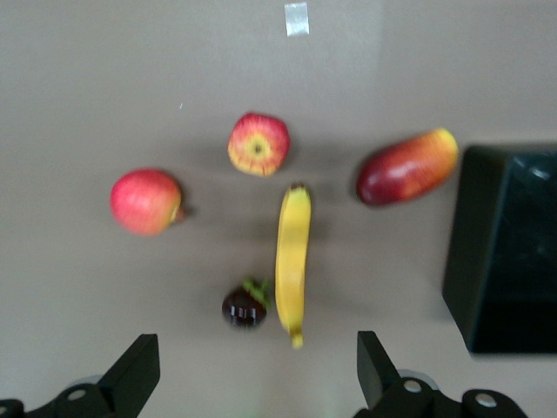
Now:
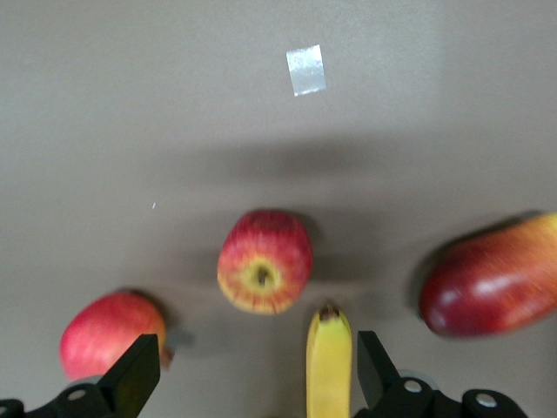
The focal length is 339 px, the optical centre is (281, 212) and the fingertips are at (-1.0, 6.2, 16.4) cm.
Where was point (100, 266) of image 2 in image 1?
[136, 149]
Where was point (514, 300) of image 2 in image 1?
[411, 178]
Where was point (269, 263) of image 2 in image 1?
[263, 138]
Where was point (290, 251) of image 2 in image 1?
[277, 132]
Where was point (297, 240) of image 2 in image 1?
[281, 127]
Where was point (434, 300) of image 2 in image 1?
[365, 182]
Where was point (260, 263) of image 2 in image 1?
[257, 138]
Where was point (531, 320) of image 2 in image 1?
[421, 192]
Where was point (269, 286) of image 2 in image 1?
[262, 154]
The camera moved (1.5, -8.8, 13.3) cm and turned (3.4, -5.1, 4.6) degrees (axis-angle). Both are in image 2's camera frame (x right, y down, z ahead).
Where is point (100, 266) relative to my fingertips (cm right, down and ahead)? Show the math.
Same point in image 1: (136, 149)
Lens distortion: small
Without the rotation = (136, 149) rotated by (-3.4, 5.1, -4.6) degrees = (168, 181)
Shift in y = 181 − 266 = -85 px
Pixels from centre = 181 − 212 = -31 px
Depth = (focal length × move down − pixels from centre × move ahead) ÷ shift = (339 × (-8.8) − (-31) × 13.3) ÷ (-85) = (-2983.2 − (-412.3)) ÷ (-85) = -2570.9 ÷ (-85) = 30.2 cm
Right of the camera ≈ -16.3 cm
Down from the camera ≈ 4.8 cm
Offset = (right, down, depth) − fingertips = (-16.3, 4.8, 30.2) − (-1.0, 6.2, 16.4) = (-15.3, -1.4, 13.8) cm
Would closing now pinch that exact spot? no
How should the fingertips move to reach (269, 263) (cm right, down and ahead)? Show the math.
Same point in image 1: (263, 138)
Lens distortion: small
Without the rotation = (263, 138) rotated by (-3.4, 5.1, -4.6) degrees = (288, 159)
Shift in y = 159 − 263 = -104 px
Pixels from centre = 159 − 212 = -53 px
Depth = (focal length × move down − pixels from centre × move ahead) ÷ shift = (339 × (-8.8) − (-53) × 13.3) ÷ (-104) = (-2983.2 − (-704.9)) ÷ (-104) = -2278.3 ÷ (-104) = 21.9 cm
Right of the camera = (x − centre x) × depth ÷ focal length = (269 − 281) × 21.9 ÷ 339 = -0.8 cm
Down from the camera = (y − centre y) × depth ÷ focal length = (263 − 212) × 21.9 ÷ 339 = 3.3 cm
Offset = (right, down, depth) − fingertips = (-0.8, 3.3, 21.9) − (-1.0, 6.2, 16.4) = (0.2, -2.9, 5.5) cm
Would closing now pinch that exact spot? no
